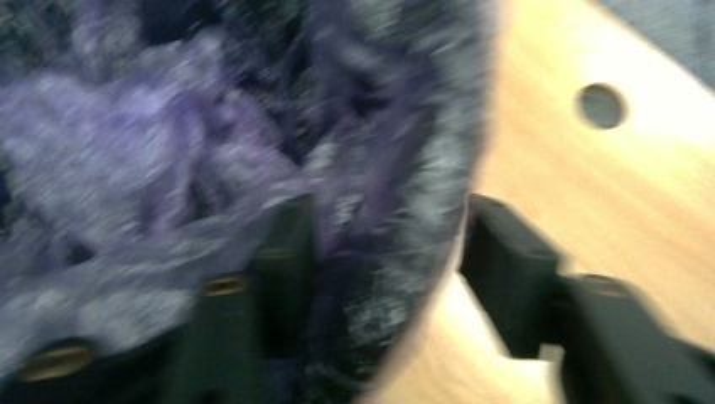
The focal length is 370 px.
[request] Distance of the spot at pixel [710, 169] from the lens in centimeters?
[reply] 35.0cm
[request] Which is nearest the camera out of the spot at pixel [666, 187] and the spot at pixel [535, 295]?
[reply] the spot at pixel [535, 295]
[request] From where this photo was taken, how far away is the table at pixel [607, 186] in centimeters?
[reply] 34.6cm
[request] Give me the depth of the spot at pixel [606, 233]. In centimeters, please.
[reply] 33.7cm
